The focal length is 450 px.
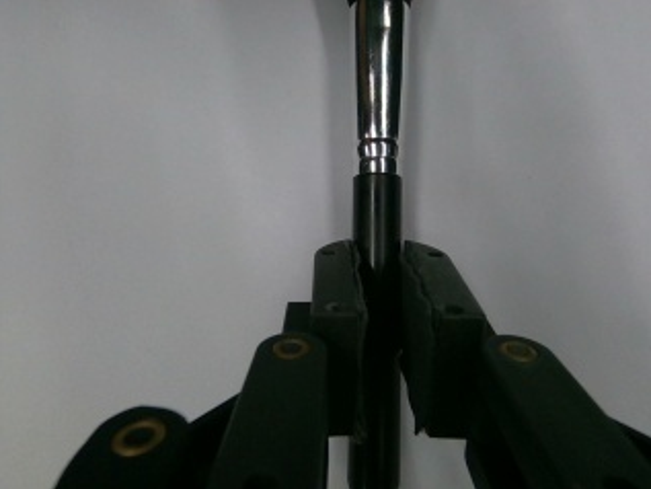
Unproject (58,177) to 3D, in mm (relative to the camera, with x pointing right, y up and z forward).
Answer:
(-75, 19, 126)

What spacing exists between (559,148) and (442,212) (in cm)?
3.8

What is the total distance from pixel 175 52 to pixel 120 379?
0.094 m

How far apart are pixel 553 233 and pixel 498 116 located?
3.6cm

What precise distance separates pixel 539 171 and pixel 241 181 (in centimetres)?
8.2

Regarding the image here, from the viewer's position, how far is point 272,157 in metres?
0.125

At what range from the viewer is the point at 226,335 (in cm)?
11.6

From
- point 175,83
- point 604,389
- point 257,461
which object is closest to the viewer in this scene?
point 257,461

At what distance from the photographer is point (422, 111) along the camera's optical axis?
12.6cm

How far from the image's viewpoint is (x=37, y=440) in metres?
0.113

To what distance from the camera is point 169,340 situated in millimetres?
116

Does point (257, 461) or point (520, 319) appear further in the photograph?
point (520, 319)

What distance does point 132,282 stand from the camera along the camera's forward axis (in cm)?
12.0

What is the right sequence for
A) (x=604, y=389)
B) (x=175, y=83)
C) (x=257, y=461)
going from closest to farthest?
(x=257, y=461), (x=604, y=389), (x=175, y=83)

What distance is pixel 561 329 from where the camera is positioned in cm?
11.4

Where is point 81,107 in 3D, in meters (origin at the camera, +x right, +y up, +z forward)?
(-0.071, 0.040, 0.130)

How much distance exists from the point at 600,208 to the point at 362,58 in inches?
3.06

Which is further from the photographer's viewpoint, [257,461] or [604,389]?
[604,389]

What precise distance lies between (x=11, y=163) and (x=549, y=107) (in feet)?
0.506

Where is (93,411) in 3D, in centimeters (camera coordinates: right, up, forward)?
(-5.9, -4.3, 11.4)

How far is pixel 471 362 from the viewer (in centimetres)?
7.0

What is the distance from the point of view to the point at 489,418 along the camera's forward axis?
6.6 centimetres
